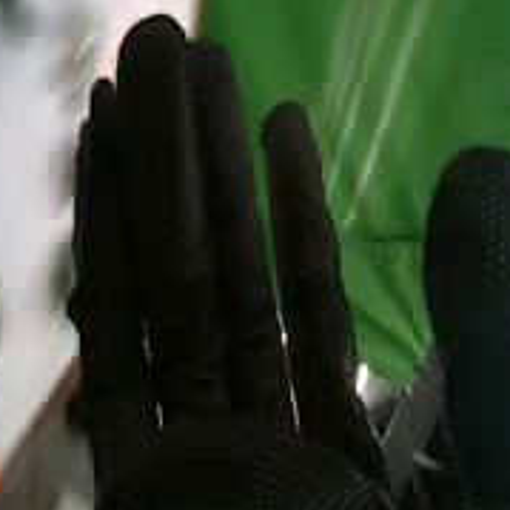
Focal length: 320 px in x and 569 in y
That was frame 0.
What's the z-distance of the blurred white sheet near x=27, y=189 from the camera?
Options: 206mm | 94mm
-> 206mm
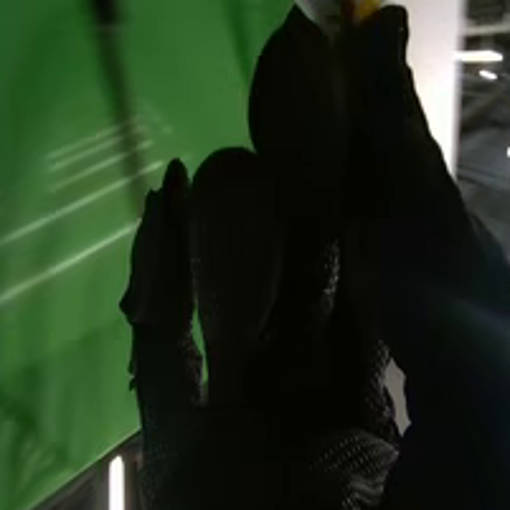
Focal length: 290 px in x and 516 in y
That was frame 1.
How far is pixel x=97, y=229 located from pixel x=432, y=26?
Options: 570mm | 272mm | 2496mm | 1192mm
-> 2496mm
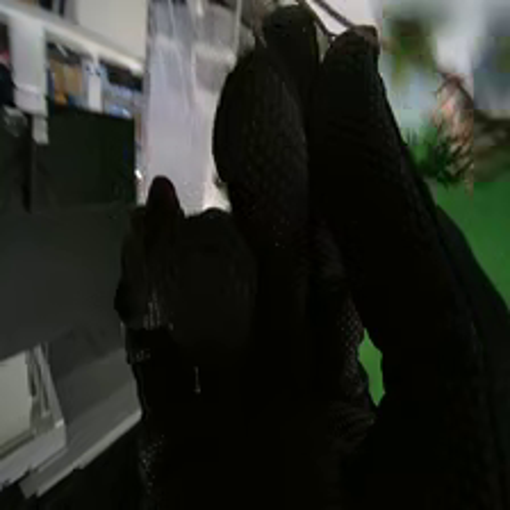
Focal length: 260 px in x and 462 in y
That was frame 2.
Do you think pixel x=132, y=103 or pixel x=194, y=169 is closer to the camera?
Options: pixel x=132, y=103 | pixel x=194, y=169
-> pixel x=194, y=169
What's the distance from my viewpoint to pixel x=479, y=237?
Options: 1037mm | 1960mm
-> 1037mm
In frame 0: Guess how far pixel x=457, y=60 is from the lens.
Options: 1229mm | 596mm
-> 1229mm
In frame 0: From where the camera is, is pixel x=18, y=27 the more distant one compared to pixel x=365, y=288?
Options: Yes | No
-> No
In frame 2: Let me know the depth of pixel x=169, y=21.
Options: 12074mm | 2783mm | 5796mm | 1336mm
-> 2783mm
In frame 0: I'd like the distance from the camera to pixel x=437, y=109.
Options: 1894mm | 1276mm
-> 1276mm
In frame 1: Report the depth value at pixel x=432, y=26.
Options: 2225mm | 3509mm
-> 2225mm
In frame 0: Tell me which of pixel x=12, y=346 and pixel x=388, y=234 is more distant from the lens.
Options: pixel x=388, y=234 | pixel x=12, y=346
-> pixel x=388, y=234
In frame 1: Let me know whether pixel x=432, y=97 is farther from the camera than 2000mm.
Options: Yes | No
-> Yes
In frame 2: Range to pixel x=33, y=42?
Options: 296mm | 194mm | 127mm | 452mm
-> 452mm
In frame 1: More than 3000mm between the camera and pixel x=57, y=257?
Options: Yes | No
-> No
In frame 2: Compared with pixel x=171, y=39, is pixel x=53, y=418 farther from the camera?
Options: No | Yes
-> No
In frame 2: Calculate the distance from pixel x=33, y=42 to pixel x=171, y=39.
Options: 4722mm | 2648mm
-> 2648mm
